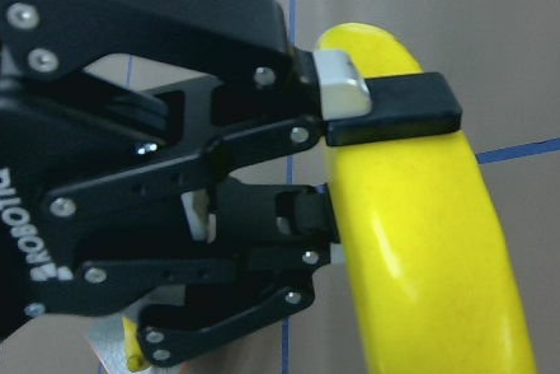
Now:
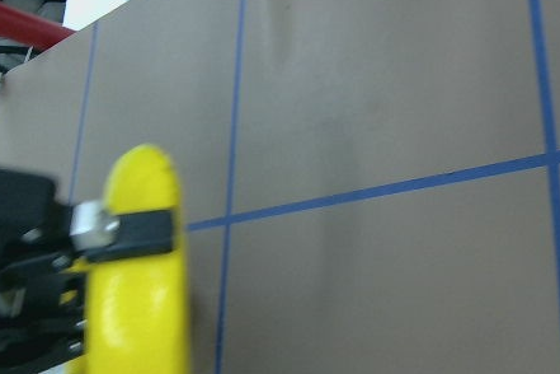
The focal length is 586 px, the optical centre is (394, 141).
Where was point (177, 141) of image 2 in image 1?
hidden
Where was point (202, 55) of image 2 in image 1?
hidden
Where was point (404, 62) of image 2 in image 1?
[482, 24]
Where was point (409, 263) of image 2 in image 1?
hidden
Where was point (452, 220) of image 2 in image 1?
[546, 194]
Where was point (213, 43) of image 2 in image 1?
hidden
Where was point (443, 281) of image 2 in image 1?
[538, 260]
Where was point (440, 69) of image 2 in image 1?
[524, 29]
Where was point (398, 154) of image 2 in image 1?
[478, 124]
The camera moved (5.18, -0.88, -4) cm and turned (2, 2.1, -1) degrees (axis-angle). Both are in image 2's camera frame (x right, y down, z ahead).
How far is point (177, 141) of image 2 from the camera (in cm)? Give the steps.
Same point in image 1: hidden, so can't triangulate
Estimated depth ~ 79.4 cm
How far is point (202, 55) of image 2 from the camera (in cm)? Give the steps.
Same point in image 1: hidden, so can't triangulate
Estimated depth ~ 80.2 cm
